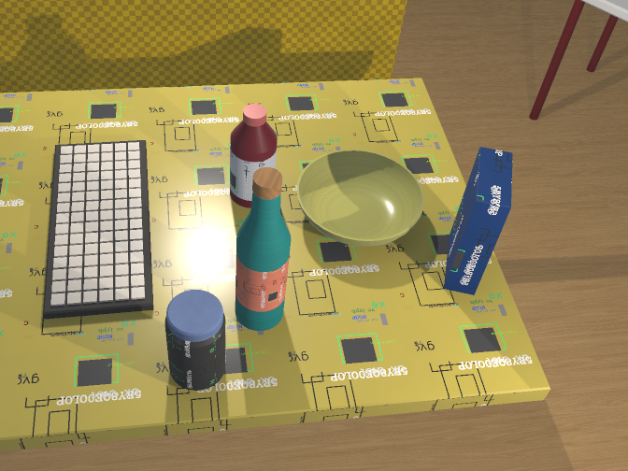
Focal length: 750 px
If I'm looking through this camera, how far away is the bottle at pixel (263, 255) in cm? 80.1 cm.
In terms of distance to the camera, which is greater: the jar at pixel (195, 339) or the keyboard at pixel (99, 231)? The keyboard.
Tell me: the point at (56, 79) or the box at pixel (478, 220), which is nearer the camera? The box at pixel (478, 220).
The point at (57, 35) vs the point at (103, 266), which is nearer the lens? The point at (103, 266).
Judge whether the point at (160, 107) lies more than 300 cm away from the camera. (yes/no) No.
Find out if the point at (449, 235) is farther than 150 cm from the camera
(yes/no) No.
